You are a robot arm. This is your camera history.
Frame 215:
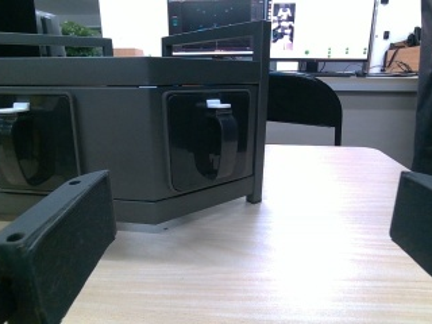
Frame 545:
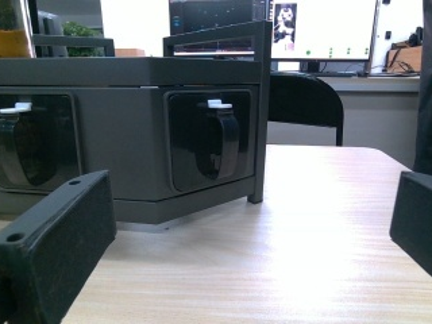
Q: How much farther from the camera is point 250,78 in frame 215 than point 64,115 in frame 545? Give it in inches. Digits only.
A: 1.5
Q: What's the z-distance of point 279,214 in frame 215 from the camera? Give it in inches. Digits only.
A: 11.1
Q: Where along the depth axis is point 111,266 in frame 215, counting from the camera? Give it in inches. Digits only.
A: 7.9
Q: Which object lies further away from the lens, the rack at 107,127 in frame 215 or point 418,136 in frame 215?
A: point 418,136 in frame 215
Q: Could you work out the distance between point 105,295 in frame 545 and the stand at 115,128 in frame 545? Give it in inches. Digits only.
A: 4.4
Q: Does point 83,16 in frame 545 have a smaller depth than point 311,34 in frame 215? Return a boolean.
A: False
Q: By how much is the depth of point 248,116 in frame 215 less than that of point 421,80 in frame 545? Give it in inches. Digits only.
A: 37.3
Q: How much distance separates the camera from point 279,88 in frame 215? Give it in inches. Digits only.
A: 40.0
